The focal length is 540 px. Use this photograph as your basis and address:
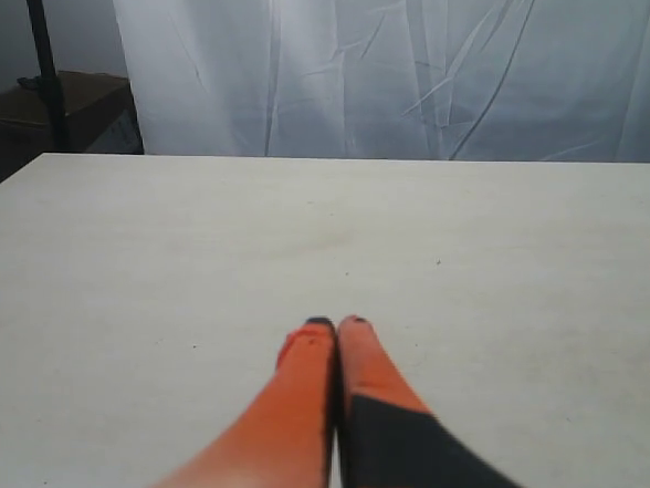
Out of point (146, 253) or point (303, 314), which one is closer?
point (303, 314)

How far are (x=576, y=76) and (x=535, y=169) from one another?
18.4 centimetres

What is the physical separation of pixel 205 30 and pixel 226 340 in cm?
47.9

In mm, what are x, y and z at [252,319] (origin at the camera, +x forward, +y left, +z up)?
(420, 55, -57)

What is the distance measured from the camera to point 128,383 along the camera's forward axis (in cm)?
36.8

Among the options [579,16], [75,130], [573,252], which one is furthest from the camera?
[75,130]

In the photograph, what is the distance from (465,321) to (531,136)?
1.509 ft

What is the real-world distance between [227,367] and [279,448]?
317 millimetres

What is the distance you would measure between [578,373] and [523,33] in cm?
50.1

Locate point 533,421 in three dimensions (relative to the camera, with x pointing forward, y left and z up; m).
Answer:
(0.339, -0.127, -0.107)

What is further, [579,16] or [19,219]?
[579,16]

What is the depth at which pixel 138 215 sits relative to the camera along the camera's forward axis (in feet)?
1.828

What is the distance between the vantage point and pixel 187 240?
515 millimetres

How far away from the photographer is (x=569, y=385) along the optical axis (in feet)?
1.188

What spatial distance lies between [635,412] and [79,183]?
574 millimetres

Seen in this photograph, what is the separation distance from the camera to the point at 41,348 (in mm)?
397

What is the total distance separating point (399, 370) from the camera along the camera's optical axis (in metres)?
0.375

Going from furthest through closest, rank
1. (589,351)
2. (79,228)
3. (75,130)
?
(75,130) > (79,228) > (589,351)

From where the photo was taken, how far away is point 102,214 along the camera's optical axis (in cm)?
56.0

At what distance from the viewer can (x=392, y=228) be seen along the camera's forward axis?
53.2 centimetres

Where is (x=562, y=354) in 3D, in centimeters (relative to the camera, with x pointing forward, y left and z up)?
(38.5, -16.5, -7.7)

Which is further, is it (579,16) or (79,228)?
(579,16)

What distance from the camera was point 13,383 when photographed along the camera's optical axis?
369 mm
